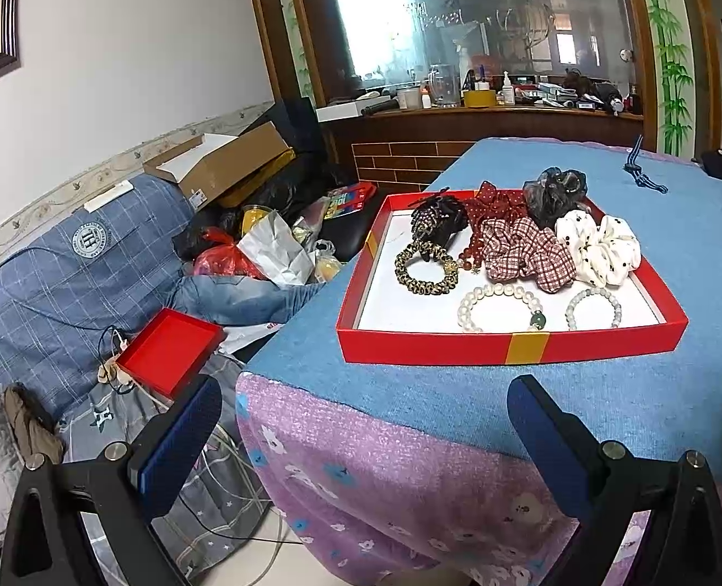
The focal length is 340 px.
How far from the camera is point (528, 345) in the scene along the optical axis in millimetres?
196

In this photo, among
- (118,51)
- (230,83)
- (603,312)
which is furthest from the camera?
(230,83)

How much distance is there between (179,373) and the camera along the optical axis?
0.724m

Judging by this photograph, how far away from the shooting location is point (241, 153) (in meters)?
0.965

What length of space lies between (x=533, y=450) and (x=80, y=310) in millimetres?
1152

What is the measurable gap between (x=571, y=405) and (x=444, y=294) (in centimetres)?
14.2

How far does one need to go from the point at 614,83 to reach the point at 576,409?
1.155 m

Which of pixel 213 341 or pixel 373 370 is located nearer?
pixel 373 370

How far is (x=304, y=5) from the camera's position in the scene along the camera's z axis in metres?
1.011

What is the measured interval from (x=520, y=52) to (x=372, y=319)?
115.7cm

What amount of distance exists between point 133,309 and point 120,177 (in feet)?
1.947

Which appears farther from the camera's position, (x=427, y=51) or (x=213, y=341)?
(x=427, y=51)

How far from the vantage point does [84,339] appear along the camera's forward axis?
77.9cm

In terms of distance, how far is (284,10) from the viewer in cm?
113.8

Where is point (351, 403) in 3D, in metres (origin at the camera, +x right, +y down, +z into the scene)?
(-0.006, 0.072, 0.212)

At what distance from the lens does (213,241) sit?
95.1 cm

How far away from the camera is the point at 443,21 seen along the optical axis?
93.4 cm

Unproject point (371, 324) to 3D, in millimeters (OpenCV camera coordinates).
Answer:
(9, 25, 269)

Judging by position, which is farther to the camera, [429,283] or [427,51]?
[427,51]

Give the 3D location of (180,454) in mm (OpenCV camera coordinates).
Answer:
(-48, 43, 74)

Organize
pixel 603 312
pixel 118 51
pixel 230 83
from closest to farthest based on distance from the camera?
pixel 603 312 → pixel 118 51 → pixel 230 83

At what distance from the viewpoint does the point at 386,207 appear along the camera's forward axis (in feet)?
1.357

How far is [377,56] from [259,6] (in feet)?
2.058
